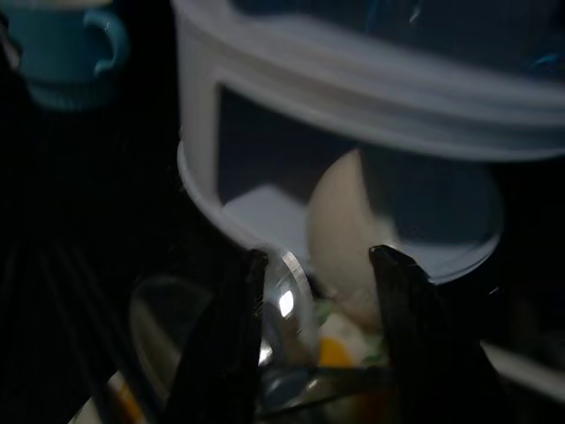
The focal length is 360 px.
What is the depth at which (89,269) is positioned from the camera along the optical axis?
193 millimetres

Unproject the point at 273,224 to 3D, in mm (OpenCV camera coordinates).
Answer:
(-6, 9, 205)

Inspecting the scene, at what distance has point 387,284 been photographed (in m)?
0.096

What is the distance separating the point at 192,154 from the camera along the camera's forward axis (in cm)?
21.0

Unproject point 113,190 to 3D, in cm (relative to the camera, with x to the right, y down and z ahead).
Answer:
(-11.4, -1.3, 23.8)

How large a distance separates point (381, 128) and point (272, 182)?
0.105m

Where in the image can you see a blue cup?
(62, 45)

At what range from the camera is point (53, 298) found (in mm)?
181

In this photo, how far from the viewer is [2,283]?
18.5 centimetres

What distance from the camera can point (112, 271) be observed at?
0.634 feet

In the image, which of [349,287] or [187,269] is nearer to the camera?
[349,287]

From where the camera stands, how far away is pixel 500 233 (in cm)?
23.3

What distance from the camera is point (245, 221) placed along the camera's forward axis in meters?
0.207

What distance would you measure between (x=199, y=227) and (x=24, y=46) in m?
0.177

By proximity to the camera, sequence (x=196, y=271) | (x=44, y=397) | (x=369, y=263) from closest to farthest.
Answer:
(x=369, y=263) → (x=44, y=397) → (x=196, y=271)

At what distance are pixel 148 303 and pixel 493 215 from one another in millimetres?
223

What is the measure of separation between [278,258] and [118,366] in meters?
0.085

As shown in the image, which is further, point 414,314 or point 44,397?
point 44,397
